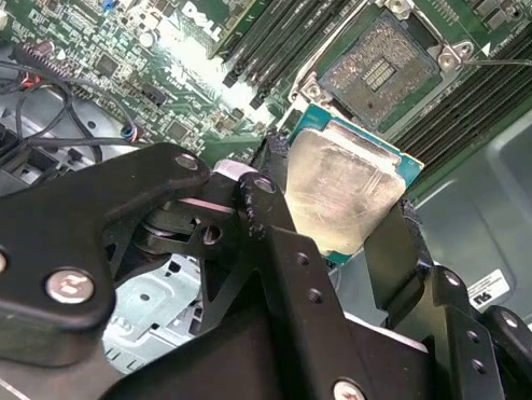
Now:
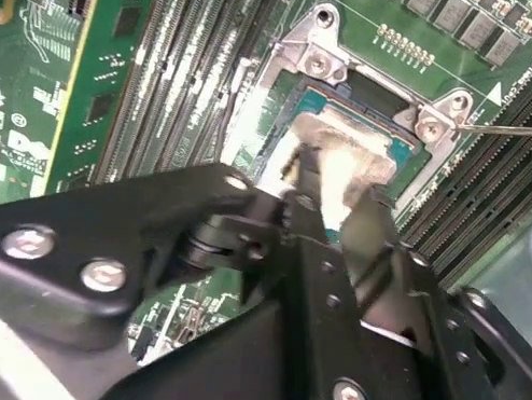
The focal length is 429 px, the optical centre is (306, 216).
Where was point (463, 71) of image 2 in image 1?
[472, 30]
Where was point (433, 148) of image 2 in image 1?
[444, 74]
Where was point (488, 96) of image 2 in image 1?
[482, 49]
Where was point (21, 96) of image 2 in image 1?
out of view
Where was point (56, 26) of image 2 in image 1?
out of view
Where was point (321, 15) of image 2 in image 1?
out of view
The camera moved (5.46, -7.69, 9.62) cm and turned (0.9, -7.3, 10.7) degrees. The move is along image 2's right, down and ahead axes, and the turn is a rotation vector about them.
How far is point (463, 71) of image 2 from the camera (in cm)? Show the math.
Match in image 1: (472, 30)
Lens distortion: small
With the camera's turn undone = (472, 30) rotated by (-0.9, 7.3, -10.7) degrees = (497, -6)
Disparity in y = -6 - 71 = -77 px
Pixels from centre = -6 - 216 = -222 px
Depth = (focal length · move down - pixels from centre · move ahead) / disparity = (429 · (-7.69) - (-222) · 9.62) / (-77) = (-3299.01 - (-2135.64)) / (-77) = -1163.37 / (-77) = 15.1 cm
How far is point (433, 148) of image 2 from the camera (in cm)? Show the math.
Match in image 1: (444, 74)
Lens distortion: small
With the camera's turn undone = (444, 74) rotated by (-0.9, 7.3, -10.7) degrees = (476, 46)
Disparity in y = 46 - 148 = -102 px
Pixels from centre = 46 - 216 = -170 px
Depth = (focal length · move down - pixels from centre · move ahead) / disparity = (429 · (-7.69) - (-170) · 9.62) / (-102) = (-3299.01 - (-1635.4)) / (-102) = -1663.61 / (-102) = 16.3 cm
